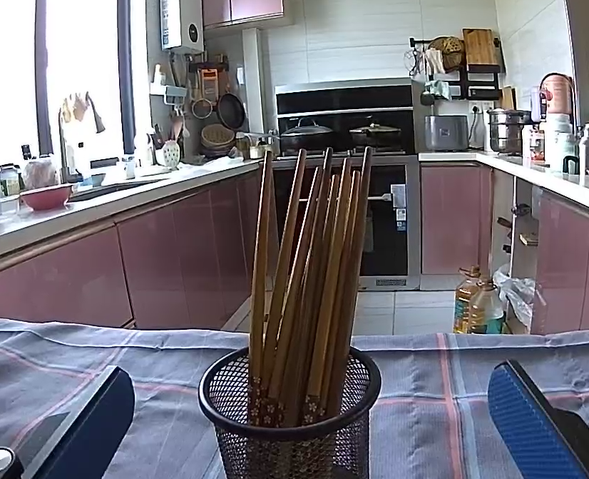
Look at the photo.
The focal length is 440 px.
Between the point at x=85, y=223 and the point at x=458, y=186, the object deeper in the scene is the point at x=458, y=186.
distance from the point at x=329, y=75 to the point at x=251, y=175 is roughly 96.8 centimeters
Looking through the camera, the point at x=329, y=75 is about 287.4 centimeters away.
From the viewpoint of this photo, the point at x=434, y=355 is 37.8 centimeters away.
Out of the point at x=96, y=265 and the point at x=433, y=467, the one further from the camera is the point at x=96, y=265.
From the viewpoint of this photo, the point at x=251, y=175 is 252.3 centimeters away.
